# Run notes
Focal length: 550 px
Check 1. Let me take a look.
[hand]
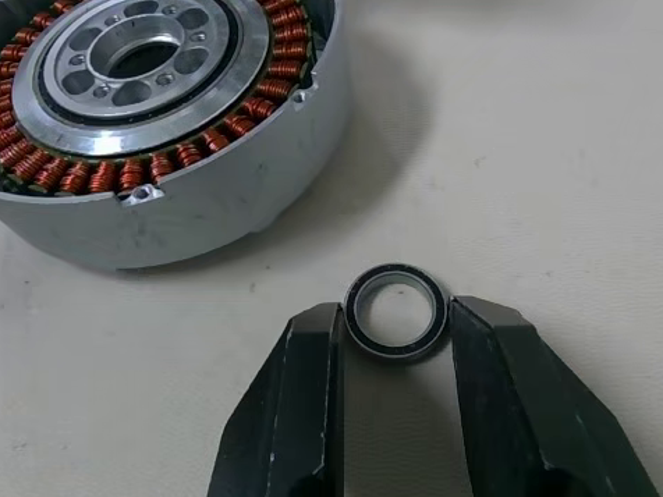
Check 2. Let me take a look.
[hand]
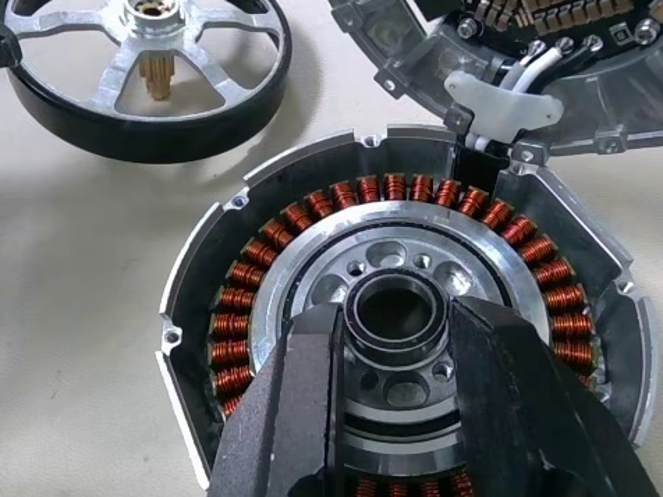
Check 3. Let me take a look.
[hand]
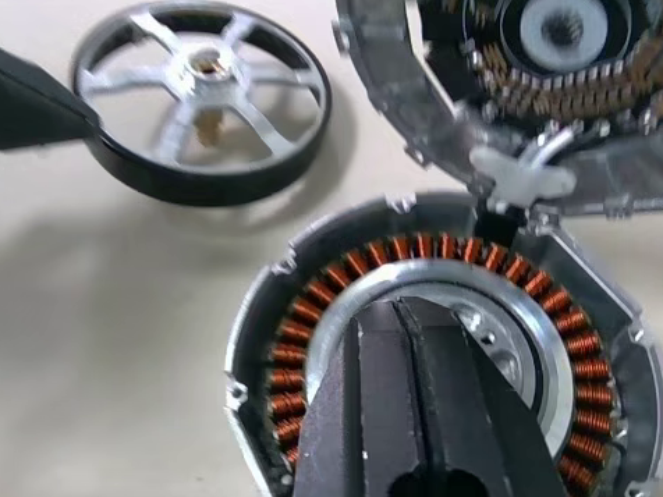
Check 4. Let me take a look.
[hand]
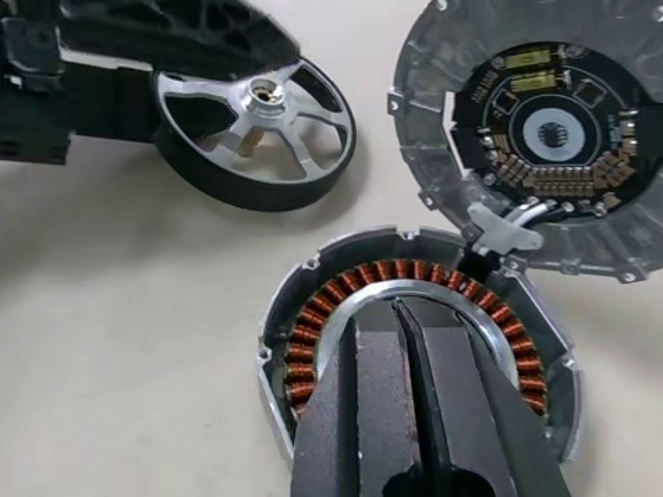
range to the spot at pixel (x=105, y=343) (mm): 176
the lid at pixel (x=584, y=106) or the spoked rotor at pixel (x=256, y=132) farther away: spoked rotor
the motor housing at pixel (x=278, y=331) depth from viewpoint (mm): 156
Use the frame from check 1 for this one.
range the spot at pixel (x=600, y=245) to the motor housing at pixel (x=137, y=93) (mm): 101
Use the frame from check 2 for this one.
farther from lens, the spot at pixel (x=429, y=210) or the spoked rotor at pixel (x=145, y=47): spoked rotor at pixel (x=145, y=47)
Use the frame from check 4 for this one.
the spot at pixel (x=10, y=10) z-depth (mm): 151
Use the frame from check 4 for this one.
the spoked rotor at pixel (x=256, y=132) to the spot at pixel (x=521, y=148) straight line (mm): 103
